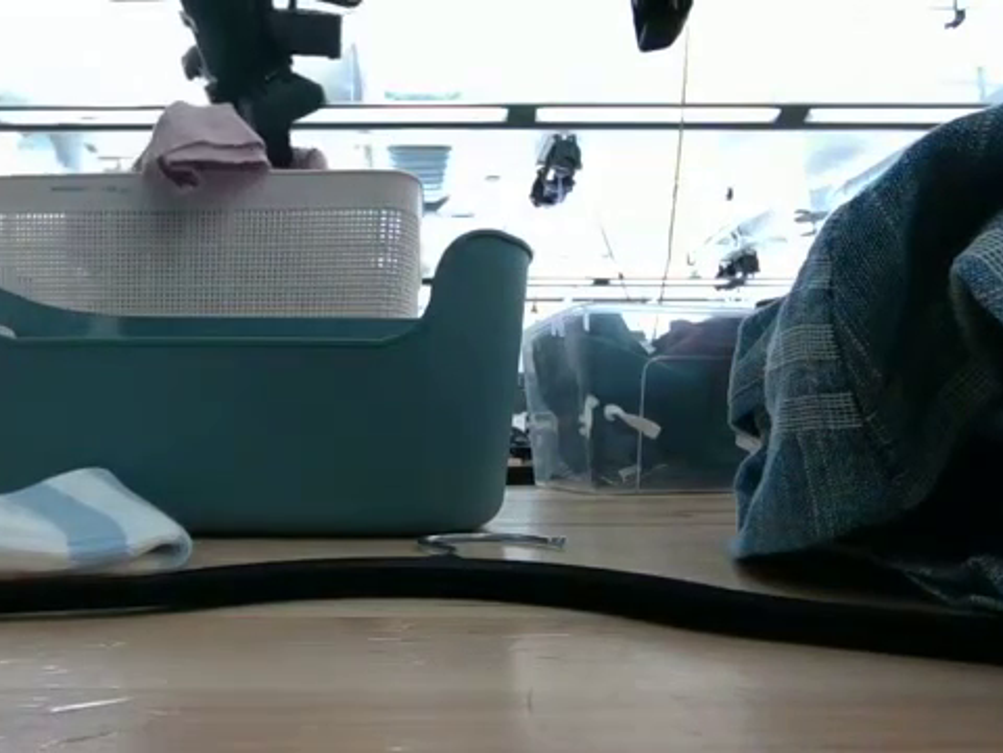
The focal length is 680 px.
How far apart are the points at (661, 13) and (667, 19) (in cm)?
0.5
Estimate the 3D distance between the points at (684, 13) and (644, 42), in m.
0.027
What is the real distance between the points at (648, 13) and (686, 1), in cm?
3.7
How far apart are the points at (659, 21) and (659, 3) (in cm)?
3.7
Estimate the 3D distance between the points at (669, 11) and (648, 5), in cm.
3.7
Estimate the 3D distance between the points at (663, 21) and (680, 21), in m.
0.013
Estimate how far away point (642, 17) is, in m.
0.424
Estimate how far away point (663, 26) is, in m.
0.397
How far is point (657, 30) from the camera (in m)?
0.401
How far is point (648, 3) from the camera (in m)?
0.418
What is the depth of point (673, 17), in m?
0.390
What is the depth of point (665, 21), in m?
0.393
